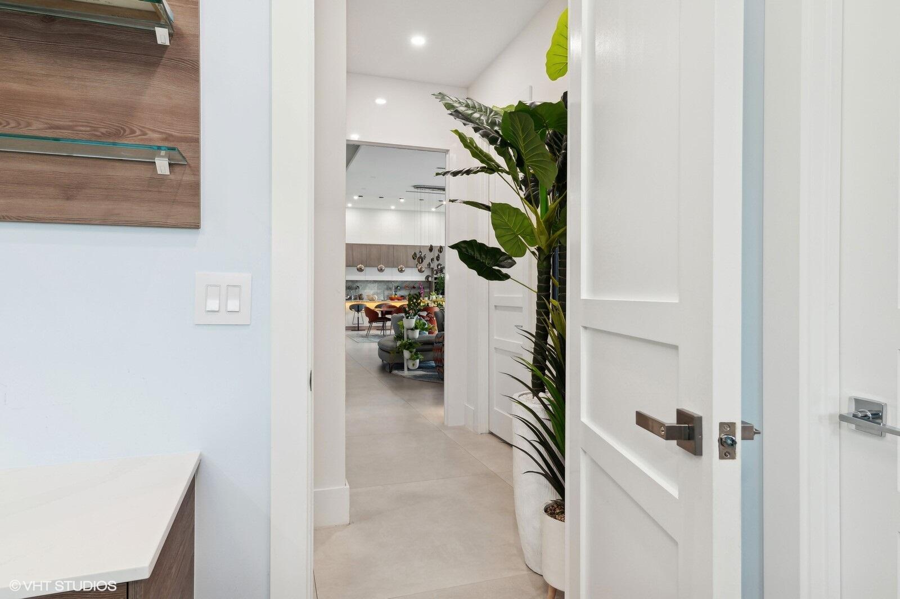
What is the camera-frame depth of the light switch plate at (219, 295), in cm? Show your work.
Opposite edges: (195, 299), (250, 299)
Physical size across the line of sight ~ 13.3 cm
Apparent size = 250 - 195 = 55 px
Focal length ~ 520 px
Distance = focal length * physical size / apparent size = 520 * 13.3 / 55 = 125.7 cm
